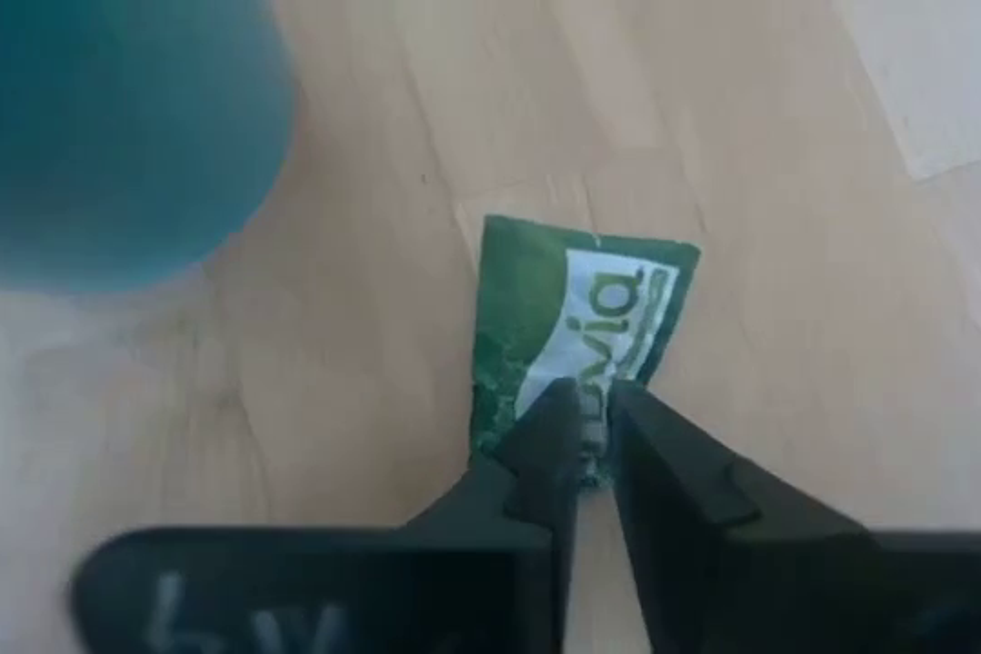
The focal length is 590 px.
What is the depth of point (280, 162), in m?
0.098
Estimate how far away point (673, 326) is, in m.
0.096
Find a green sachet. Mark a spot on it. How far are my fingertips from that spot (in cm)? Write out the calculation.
Where the fingertips would meet: at (590, 427), depth ≈ 10.9 cm
Green sachet: at (580, 289), depth ≈ 9.4 cm
Ahead = object depth - fingertip depth = 9.4 - 10.9 = -1.5 cm
Right of the fingertips ≈ -0.3 cm
Down from the fingertips ≈ -2.4 cm
Straight-line distance = sqrt(ahead^2 + right^2 + down^2) = sqrt((-1.5)^2 + (-0.3)^2 + (-2.4)^2) = 2.8 cm
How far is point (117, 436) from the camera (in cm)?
9.1
